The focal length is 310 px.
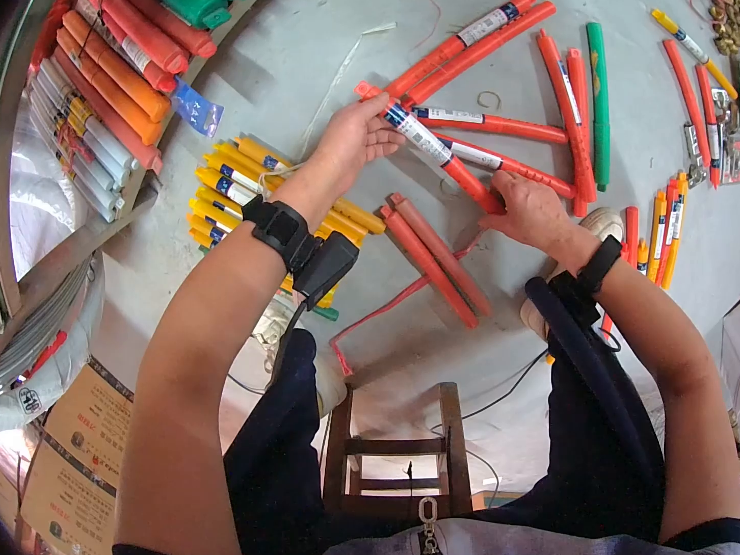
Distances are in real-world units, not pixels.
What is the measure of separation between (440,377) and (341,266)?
407mm

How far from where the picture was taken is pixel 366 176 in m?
0.393

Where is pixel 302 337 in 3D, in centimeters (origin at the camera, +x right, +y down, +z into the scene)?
(-8.3, 7.3, 37.4)

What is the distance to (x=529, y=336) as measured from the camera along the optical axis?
1.691 ft

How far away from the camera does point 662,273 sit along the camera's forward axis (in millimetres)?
389

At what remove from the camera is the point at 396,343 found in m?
0.537

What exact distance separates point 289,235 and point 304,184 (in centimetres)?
4.8

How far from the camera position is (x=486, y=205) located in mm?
342

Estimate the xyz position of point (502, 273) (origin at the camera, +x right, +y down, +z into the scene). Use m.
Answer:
(0.200, -0.005, 0.446)

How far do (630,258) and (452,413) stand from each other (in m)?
0.425

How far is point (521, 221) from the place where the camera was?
0.295 m

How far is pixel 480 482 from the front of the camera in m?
0.912

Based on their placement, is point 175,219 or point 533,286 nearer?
point 533,286

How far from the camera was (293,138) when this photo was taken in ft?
1.181

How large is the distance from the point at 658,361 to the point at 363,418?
0.626 meters

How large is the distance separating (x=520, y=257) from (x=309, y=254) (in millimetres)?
324

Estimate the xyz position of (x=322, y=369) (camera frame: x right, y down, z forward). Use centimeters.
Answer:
(-8.2, 15.2, 50.4)

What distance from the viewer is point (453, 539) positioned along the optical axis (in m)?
0.159

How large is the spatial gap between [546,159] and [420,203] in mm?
183
